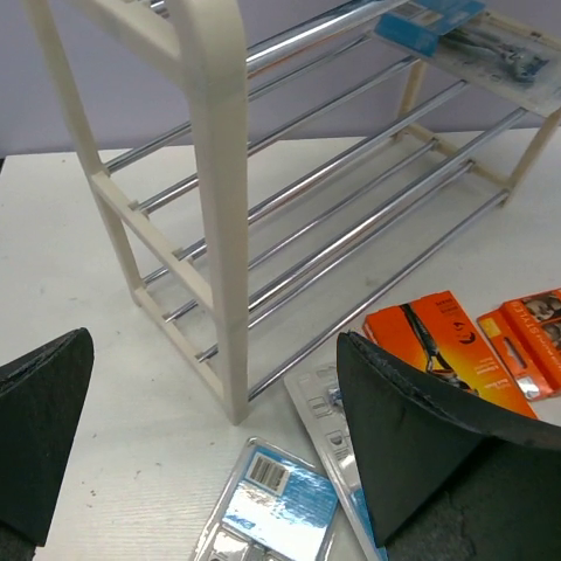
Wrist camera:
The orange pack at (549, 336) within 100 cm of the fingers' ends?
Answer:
Yes.
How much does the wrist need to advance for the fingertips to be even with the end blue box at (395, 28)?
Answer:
About 39.8 cm.
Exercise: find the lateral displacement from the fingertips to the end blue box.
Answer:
Right 16.0 cm.
